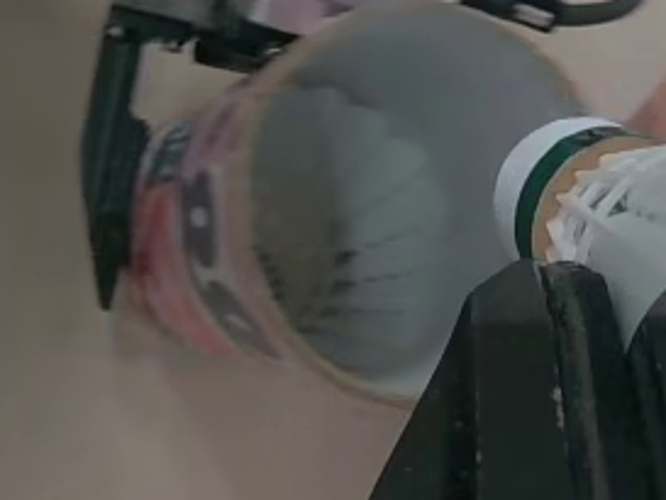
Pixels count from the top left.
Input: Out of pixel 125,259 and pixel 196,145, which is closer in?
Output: pixel 196,145
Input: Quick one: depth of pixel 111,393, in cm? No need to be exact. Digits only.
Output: 26
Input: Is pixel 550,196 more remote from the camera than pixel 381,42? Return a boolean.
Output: false
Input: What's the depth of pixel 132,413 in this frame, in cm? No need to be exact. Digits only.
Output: 26
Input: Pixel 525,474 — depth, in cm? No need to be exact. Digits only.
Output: 6
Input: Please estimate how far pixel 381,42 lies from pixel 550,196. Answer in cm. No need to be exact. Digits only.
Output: 7
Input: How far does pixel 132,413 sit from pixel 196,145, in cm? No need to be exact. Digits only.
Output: 10
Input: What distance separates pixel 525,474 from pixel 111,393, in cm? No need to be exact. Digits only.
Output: 21
